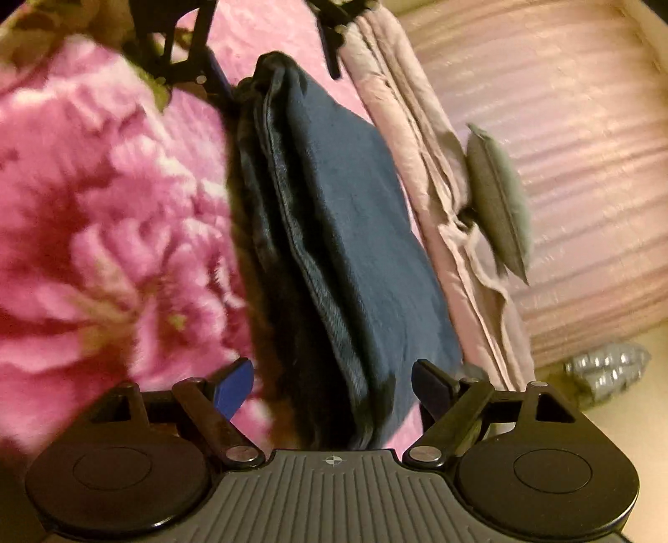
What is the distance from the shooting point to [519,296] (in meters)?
1.335

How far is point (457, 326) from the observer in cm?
66.7

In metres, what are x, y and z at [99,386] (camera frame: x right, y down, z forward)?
(-0.097, 0.043, 0.098)

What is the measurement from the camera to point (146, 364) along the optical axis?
0.121 m

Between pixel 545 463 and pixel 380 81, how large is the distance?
0.776m

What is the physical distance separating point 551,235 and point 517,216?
2.867 feet

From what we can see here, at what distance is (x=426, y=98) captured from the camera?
0.633m

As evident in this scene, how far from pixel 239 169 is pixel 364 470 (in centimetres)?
22.2

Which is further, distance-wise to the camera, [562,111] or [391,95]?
[562,111]

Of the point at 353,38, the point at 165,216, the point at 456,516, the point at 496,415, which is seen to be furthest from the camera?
the point at 353,38

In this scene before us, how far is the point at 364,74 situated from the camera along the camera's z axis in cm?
60.8

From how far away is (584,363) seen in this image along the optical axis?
1.068m

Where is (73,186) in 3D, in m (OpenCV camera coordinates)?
(-0.123, -0.047, 0.104)

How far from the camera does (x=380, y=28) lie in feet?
1.941

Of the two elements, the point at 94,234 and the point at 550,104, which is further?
the point at 550,104

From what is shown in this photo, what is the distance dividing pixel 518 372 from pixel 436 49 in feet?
5.475

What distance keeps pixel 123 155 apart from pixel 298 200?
0.365 ft

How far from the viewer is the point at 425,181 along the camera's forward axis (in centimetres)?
64.2

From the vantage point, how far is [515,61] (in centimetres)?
105.9

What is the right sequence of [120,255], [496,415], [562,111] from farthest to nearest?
1. [562,111]
2. [120,255]
3. [496,415]

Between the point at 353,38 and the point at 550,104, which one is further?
the point at 550,104

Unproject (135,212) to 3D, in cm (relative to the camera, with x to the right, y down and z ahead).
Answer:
(-10.2, -3.8, 13.5)

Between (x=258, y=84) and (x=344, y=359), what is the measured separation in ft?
0.708
